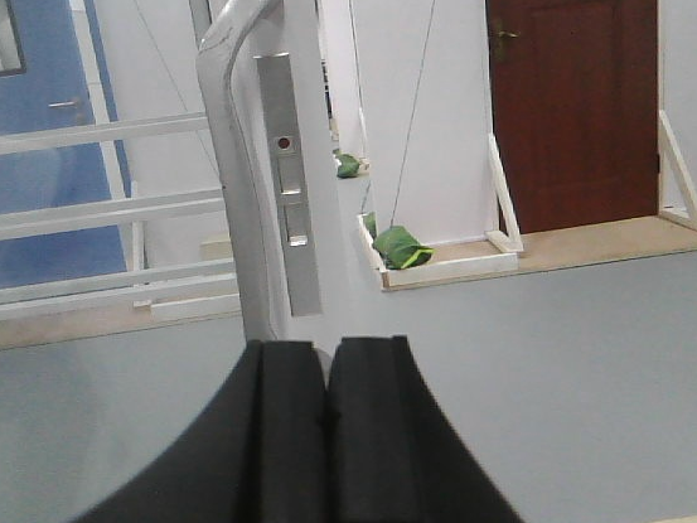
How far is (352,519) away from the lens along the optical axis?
0.075 meters

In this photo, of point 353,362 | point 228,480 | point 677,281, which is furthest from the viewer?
point 677,281

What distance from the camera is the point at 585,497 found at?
145.7cm

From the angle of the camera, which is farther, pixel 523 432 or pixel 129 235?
pixel 523 432

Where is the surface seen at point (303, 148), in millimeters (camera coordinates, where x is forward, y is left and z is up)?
(475, 36, 88)

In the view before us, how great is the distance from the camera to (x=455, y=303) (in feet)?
8.718

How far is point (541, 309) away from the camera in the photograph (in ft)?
8.192

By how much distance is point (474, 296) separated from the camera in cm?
271.6

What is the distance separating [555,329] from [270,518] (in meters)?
2.373

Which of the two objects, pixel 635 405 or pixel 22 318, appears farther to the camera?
pixel 635 405

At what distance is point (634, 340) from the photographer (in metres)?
2.159

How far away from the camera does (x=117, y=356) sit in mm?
529

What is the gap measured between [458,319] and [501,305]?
0.719 ft

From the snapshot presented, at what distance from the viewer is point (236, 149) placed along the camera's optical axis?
0.420m

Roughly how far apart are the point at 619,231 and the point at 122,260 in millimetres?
3198

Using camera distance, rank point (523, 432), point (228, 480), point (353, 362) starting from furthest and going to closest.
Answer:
point (523, 432)
point (353, 362)
point (228, 480)

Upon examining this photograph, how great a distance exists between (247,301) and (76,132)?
26.2 centimetres

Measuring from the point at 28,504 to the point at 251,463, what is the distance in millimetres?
601

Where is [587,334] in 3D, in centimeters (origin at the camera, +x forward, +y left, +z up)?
(223.9, -83.8, -25.5)

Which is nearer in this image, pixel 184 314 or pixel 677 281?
pixel 184 314

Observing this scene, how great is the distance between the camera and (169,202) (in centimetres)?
48.6

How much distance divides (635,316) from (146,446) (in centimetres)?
215.7

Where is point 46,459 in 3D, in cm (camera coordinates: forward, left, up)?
(56.0, 27.2, -17.7)
